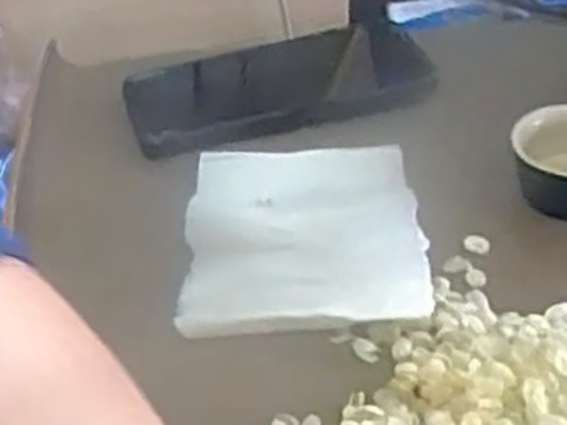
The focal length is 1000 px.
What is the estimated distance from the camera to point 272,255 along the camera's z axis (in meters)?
0.419

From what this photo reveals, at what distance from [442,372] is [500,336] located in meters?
0.034

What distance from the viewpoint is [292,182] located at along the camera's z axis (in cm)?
48.3

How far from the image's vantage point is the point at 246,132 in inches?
20.97

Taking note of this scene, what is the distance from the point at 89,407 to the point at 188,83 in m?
0.330

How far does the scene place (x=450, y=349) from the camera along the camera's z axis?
383 mm

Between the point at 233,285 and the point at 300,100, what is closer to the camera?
the point at 233,285

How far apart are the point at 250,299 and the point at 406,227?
2.75 inches

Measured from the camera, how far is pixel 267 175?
0.491 m

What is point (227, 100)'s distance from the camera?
558 millimetres

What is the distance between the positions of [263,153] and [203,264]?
0.102m

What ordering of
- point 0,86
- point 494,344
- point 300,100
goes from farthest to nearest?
point 0,86 → point 300,100 → point 494,344

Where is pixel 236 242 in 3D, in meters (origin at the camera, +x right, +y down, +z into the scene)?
(-0.020, 0.013, 0.425)

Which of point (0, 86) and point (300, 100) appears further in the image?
point (0, 86)

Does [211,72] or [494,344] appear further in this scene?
[211,72]

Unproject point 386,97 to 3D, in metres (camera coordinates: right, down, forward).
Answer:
(0.056, -0.062, 0.546)

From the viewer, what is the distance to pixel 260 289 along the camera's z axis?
408 millimetres

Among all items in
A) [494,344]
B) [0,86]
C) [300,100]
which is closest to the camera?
[494,344]

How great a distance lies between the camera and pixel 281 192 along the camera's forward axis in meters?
0.473

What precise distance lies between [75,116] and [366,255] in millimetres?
235

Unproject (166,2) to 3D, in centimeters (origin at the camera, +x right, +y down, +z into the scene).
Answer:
(-11.2, -20.0, 95.4)

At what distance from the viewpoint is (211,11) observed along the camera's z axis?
95.6 cm

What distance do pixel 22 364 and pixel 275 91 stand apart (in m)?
0.324
